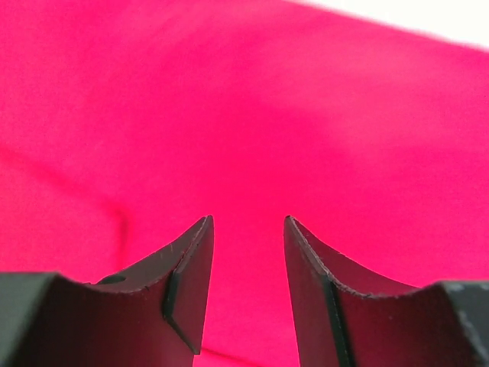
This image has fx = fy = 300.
In the direction the gripper is pointing, how far off is the red cloth seen at 163,114?
Answer: about 8.2 centimeters
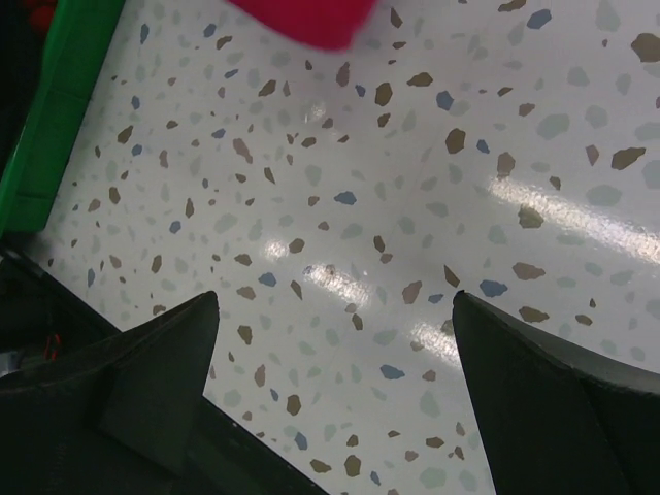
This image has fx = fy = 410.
In the direction the gripper is pointing, how far off is the green crate seen at 84,25?
Answer: about 36.2 centimeters
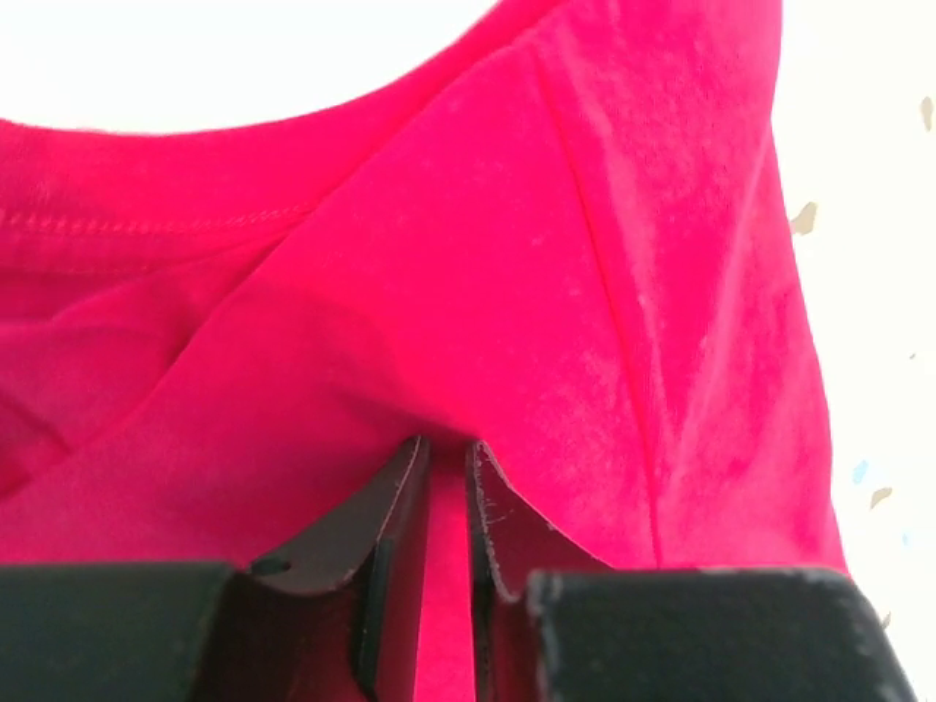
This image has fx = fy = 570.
In the direction the gripper is pointing, how far off is the red cloth seen at 524,249?
Answer: about 3.3 centimeters
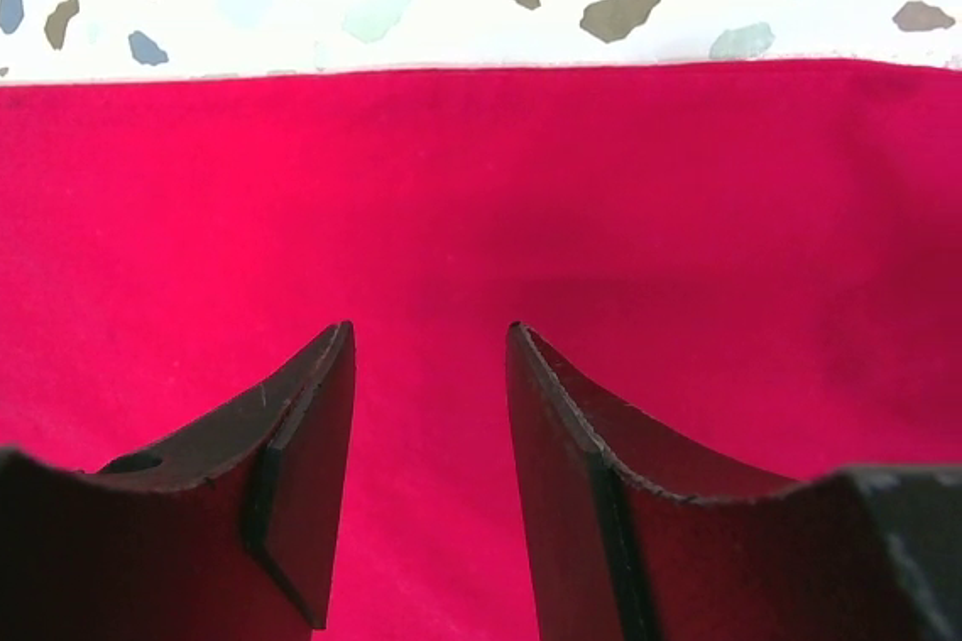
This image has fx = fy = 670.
In the direction the gripper is pointing, how far off is the red cloth seen at 731,237?
Answer: about 2.8 centimeters
